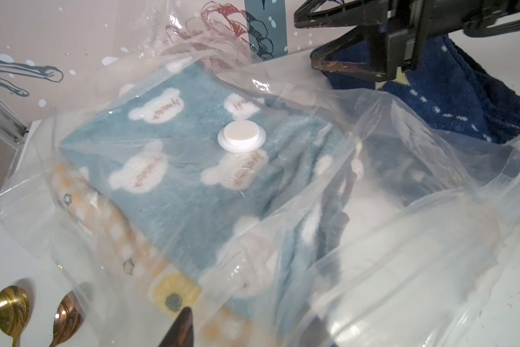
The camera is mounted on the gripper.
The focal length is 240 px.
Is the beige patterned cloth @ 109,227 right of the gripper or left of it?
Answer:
left
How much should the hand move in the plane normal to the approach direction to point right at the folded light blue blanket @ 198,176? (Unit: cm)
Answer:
4.8 to the left, 2.9 down
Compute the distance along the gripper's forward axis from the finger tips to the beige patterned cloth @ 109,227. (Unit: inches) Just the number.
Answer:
5.6
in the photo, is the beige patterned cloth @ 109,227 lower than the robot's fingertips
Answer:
no
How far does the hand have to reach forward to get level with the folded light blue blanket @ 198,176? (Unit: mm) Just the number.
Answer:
171
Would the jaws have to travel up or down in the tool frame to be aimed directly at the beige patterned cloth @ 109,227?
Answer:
down
